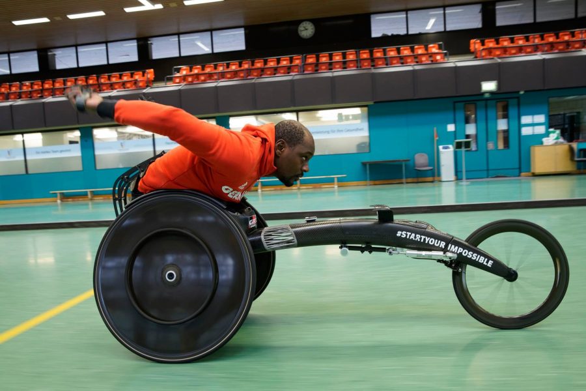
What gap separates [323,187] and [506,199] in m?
8.41

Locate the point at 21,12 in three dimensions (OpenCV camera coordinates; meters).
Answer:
(-9.73, -6.54, 15.12)

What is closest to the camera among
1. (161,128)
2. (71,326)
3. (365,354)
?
(161,128)

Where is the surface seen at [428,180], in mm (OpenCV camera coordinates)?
(5081, -551, 15891)

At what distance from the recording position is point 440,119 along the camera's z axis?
620 inches

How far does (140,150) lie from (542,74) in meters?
15.2

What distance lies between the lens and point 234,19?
58.4 ft

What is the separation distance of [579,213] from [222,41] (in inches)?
658

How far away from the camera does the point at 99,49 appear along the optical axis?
20078mm

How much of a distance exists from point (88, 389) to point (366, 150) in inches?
593

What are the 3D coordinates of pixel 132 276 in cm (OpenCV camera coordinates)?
(-79, 40, 209)

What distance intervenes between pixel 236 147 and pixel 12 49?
23.7 metres

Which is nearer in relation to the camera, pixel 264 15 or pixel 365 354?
pixel 365 354

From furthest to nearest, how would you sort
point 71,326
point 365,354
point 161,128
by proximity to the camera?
point 71,326
point 365,354
point 161,128

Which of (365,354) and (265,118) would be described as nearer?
(365,354)

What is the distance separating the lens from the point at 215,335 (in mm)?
2016

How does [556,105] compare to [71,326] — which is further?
[556,105]

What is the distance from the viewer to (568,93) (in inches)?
596

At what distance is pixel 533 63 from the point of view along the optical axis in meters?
14.5

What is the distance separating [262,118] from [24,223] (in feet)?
32.3

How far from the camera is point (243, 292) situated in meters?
2.00

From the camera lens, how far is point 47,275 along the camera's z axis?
13.4 feet

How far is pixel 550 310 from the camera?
7.33 ft
